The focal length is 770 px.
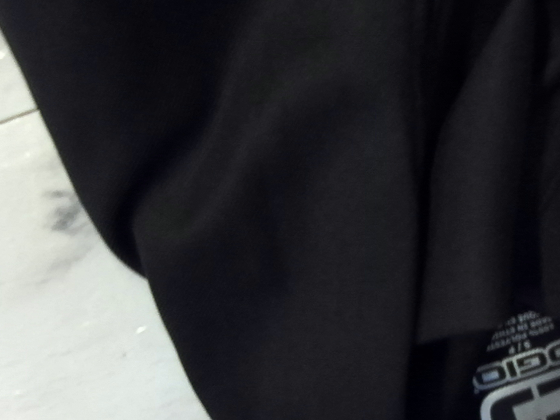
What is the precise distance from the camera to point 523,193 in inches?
7.70

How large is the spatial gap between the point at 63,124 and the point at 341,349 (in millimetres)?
90

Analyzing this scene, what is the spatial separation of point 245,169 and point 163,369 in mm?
75

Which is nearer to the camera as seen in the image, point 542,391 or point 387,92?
point 387,92

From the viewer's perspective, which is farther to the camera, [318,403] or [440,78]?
[318,403]

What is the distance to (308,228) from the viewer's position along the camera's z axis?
198 millimetres

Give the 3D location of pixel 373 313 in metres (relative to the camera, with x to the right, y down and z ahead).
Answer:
(0.025, 0.027, 0.199)

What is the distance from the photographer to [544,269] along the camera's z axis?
0.201m

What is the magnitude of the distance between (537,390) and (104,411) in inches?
5.30

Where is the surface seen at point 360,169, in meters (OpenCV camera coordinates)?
(0.020, -0.010, 0.190)

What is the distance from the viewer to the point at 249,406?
8.65 inches

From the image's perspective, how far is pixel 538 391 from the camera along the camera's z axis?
233 millimetres

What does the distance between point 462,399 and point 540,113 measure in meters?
0.087

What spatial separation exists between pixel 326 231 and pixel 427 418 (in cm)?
6.7

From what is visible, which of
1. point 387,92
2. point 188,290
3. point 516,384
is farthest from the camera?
point 516,384

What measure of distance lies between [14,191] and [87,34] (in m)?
0.057

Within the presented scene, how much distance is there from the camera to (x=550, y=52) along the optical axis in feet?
0.609

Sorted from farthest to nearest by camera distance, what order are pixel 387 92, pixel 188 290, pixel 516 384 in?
pixel 516 384
pixel 188 290
pixel 387 92

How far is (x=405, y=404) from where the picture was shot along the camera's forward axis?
210 millimetres

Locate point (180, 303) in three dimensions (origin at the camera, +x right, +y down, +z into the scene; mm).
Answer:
(-26, 25, 205)

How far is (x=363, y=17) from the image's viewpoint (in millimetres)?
178

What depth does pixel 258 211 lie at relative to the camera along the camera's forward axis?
197 mm
